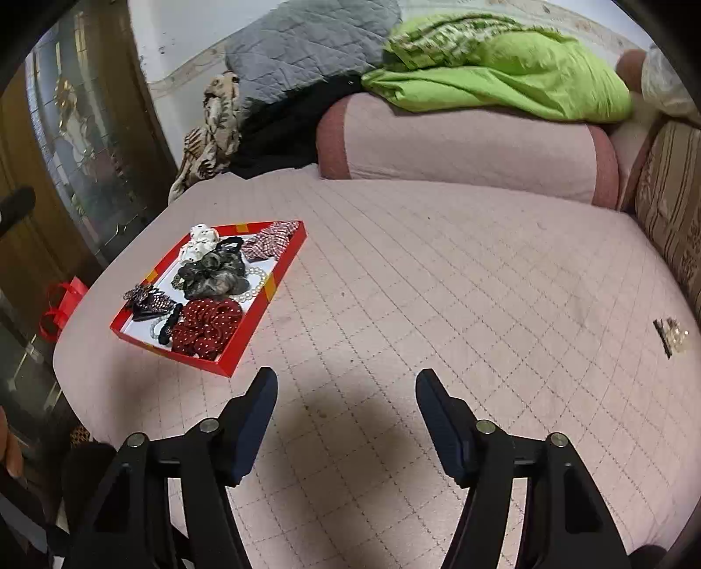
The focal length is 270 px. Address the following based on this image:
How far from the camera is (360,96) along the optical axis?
54.3 cm

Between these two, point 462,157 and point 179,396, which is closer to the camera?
point 179,396

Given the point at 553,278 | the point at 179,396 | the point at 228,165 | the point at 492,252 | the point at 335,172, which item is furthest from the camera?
the point at 228,165

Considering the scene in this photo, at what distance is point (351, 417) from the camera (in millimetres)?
216

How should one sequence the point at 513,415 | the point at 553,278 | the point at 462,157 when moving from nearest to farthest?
the point at 513,415, the point at 553,278, the point at 462,157

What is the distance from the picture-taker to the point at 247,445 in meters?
0.07

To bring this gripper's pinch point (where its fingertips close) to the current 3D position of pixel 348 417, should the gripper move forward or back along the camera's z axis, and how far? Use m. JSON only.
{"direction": "forward", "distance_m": 0.087}

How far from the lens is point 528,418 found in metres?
0.18

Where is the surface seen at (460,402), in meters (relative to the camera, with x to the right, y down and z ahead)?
(0.041, 0.036, 0.085)

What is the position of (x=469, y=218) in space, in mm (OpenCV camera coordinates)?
(203, -139, 398)

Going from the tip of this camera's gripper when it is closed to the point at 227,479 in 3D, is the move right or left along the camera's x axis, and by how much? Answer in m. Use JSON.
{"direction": "left", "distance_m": 0.035}

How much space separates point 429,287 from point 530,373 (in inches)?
6.06

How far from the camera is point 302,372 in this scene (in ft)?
0.84

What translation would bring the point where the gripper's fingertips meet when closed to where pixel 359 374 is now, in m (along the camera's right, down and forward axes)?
(0.011, 0.031, 0.117)

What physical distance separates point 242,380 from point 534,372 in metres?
0.29

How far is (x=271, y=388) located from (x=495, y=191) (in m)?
0.56

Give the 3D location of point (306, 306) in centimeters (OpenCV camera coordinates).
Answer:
(-4.7, 0.5, 31.8)

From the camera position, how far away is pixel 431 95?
0.42 m

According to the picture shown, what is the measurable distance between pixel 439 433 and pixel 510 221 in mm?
423

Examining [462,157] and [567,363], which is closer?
[567,363]

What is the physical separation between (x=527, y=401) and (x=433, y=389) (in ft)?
0.57

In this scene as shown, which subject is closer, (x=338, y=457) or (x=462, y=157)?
(x=338, y=457)

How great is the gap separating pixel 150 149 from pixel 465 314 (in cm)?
137.8

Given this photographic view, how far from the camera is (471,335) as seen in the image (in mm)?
255

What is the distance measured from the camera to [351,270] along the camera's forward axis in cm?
35.0

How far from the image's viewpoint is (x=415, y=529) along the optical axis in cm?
14.0

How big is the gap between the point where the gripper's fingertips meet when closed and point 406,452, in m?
0.11
